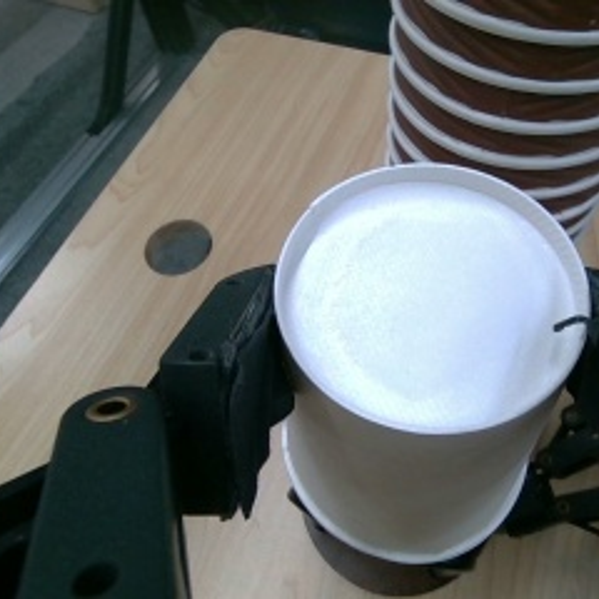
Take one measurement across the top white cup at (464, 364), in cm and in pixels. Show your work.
True size ≈ 4.5 cm
Opposite edges: (295, 364), (572, 364)
Size in the image = 572 - 295 = 277 px
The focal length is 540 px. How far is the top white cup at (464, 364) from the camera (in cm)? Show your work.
Depth = focal length * true size / size in the image = 540 * 4.5 / 277 = 8.8 cm
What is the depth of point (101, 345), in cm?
35.9
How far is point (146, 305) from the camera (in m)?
0.373
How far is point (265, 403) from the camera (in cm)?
8.9
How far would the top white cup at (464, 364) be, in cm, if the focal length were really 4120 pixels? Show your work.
Depth = focal length * true size / size in the image = 4120 * 4.5 / 277 = 66.9 cm
